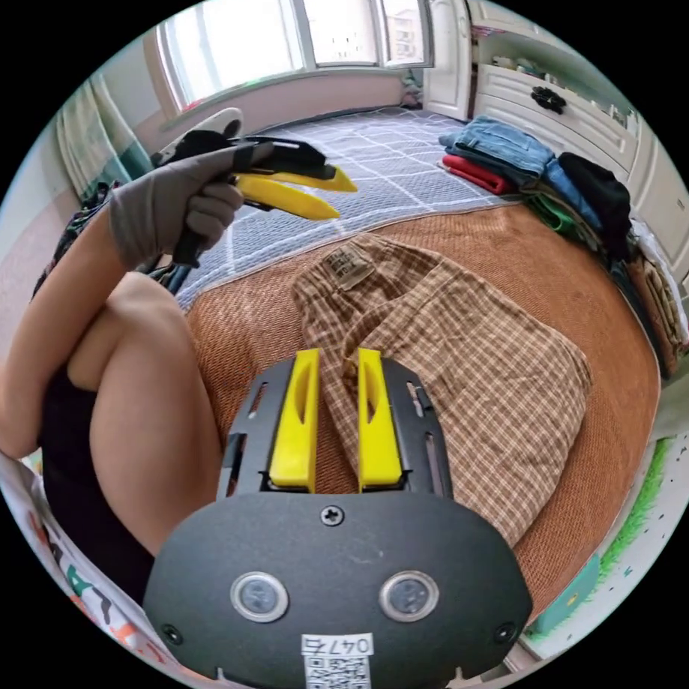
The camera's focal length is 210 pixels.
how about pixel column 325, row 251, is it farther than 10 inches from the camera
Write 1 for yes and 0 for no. 1
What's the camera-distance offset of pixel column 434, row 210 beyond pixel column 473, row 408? 7.7 inches
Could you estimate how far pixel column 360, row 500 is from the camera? 1.8 inches
